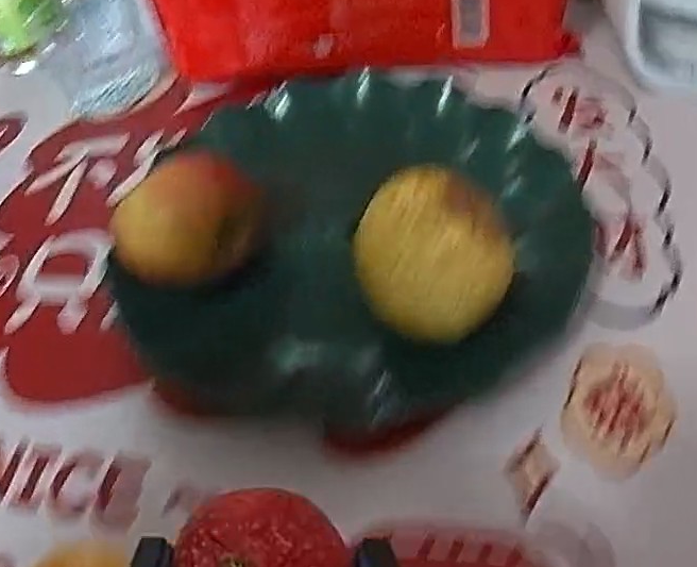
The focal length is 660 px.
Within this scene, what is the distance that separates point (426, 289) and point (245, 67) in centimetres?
26.4

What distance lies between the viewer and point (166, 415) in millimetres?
279

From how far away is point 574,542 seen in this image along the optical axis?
0.224 m

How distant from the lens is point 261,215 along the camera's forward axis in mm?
310

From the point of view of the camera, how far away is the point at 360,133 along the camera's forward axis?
37.7 cm

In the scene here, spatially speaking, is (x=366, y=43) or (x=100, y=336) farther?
(x=366, y=43)

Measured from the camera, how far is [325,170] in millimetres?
362

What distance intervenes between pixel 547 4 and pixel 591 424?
0.290 m

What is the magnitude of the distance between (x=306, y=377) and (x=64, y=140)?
300 mm

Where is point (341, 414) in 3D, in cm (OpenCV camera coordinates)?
(-0.2, 5.0, 24.4)

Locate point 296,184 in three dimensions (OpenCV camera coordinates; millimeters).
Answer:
(-28, -55, 358)

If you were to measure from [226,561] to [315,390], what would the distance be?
0.160 metres

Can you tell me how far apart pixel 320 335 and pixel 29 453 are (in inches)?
5.86

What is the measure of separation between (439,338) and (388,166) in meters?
0.125

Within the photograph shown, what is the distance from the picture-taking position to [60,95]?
0.497 m

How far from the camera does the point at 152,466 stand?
26.2 cm

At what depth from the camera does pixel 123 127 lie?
442 mm

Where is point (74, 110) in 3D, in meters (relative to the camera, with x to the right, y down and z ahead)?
(-0.207, -0.142, 0.463)

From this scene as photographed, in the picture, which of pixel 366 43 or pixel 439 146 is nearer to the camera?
pixel 439 146

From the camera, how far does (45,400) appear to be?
11.43 inches

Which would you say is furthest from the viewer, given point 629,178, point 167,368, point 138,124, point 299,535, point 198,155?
point 138,124

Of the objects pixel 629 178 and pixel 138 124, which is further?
pixel 138 124

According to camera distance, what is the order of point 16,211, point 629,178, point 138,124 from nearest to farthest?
point 629,178, point 16,211, point 138,124
